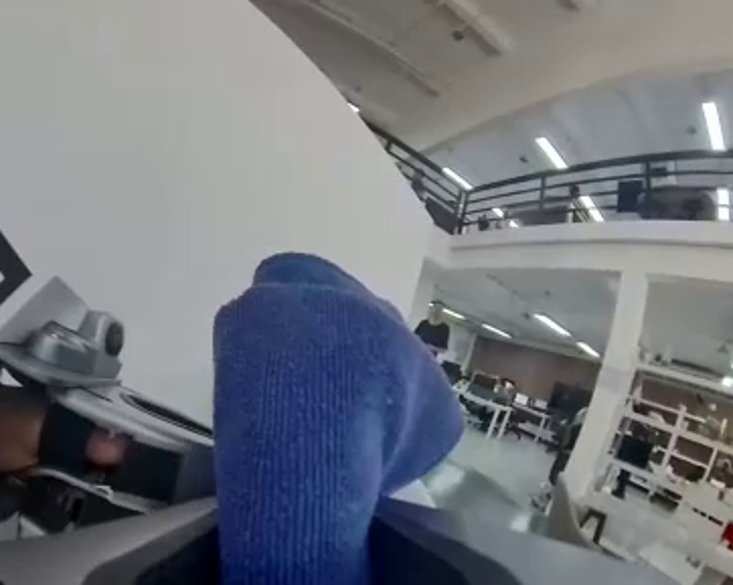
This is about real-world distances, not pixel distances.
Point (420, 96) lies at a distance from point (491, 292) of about 4.11 m.
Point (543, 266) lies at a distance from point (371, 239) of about 2.28 m.
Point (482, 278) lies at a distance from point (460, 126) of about 2.63 m.
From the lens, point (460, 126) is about 5.12 m away.
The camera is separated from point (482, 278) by 4.84 m.
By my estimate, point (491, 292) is 5.31 m from the camera.
